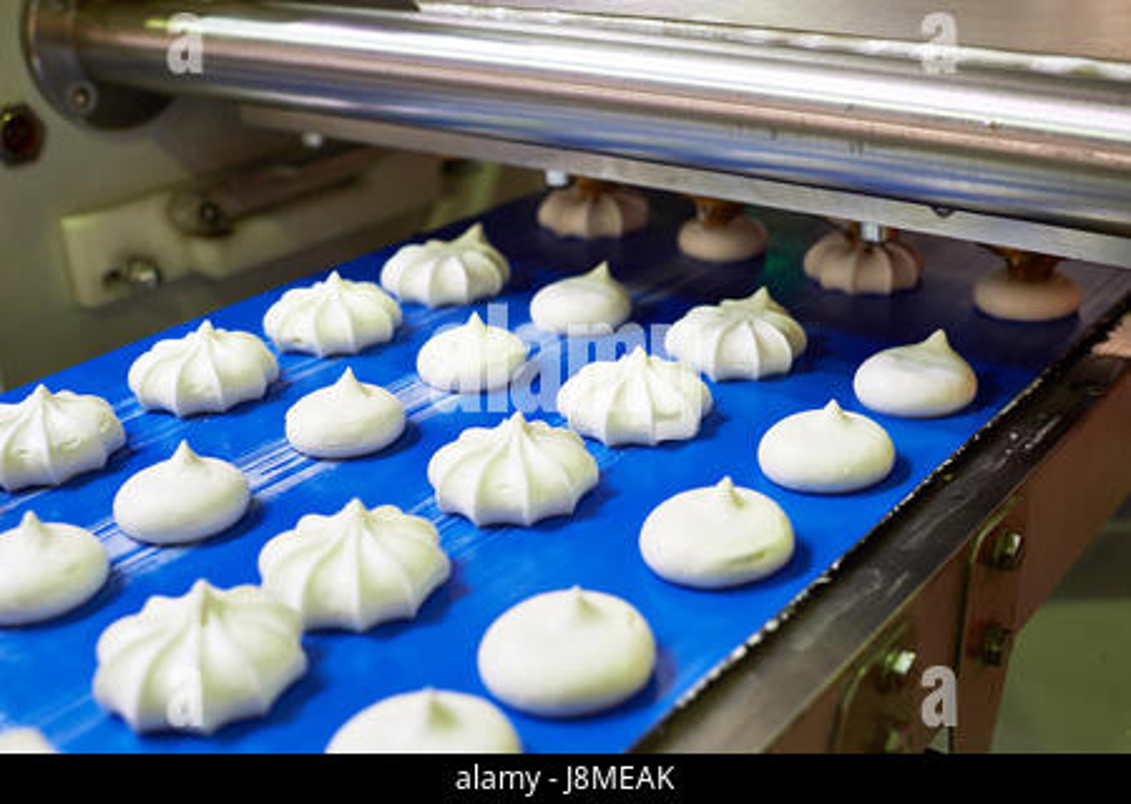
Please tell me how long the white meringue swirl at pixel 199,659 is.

around 54 millimetres

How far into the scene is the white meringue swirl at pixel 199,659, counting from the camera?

The camera is 447 millimetres from the white meringue swirl at pixel 199,659.

